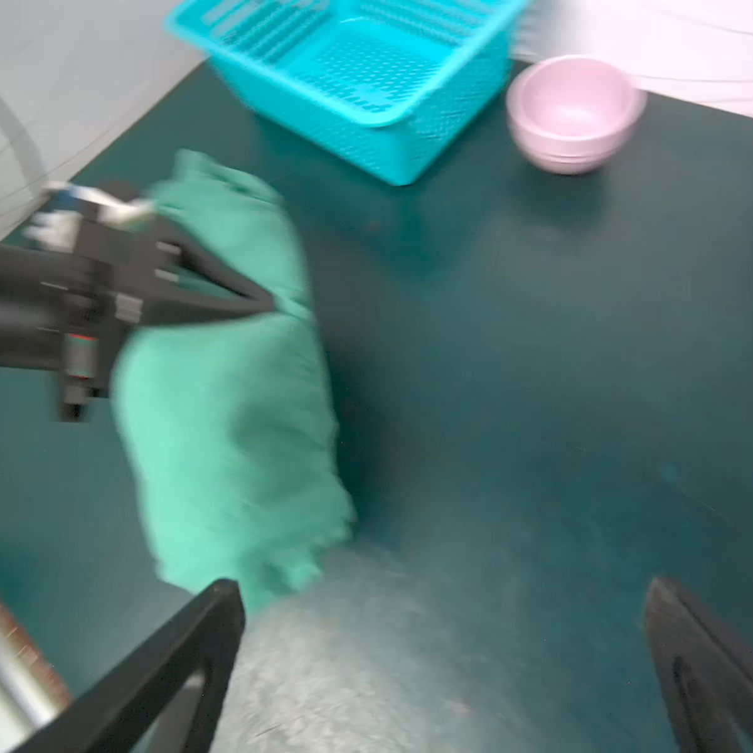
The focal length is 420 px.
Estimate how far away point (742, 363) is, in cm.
34.0
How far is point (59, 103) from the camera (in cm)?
53.3
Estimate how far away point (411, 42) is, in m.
0.571
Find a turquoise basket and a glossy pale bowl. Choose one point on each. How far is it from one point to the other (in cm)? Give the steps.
Turquoise basket: at (376, 76), depth ≈ 55.3 cm
Glossy pale bowl: at (577, 103), depth ≈ 43.8 cm
Offset in the image plane ≈ 24.3 cm
Depth offset = 55.3 − 43.8 = 11.5 cm
Total distance = √(offset in the image plane² + depth offset²) = √(24.3² + 11.5²) = 26.9 cm
